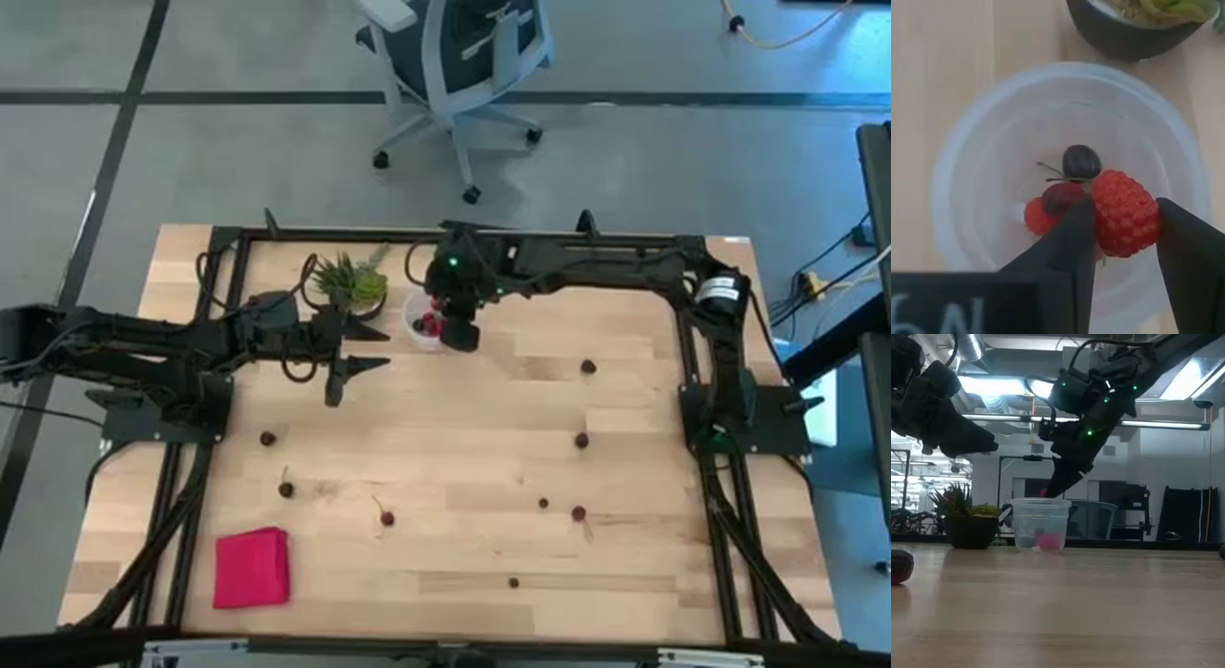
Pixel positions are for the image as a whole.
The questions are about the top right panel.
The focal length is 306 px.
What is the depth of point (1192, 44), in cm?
23.2
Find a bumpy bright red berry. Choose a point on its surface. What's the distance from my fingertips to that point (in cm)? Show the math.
Where the fingertips would meet: pixel (1119, 220), depth ≈ 10.9 cm
Bumpy bright red berry: pixel (1125, 212), depth ≈ 9.3 cm
Forward = object depth - fingertip depth = 9.3 - 10.9 = -1.6 cm
Right of the fingertips ≈ 0.0 cm
Down from the fingertips ≈ -0.5 cm
Total distance = √(forward² + right² + down²) = √((-1.6)² + 0.0² + (-0.5)²) = 1.7 cm
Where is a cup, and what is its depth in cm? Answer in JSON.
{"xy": [980, 159], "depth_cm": 13.0}
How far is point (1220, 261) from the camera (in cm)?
6.2
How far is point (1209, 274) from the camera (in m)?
0.06
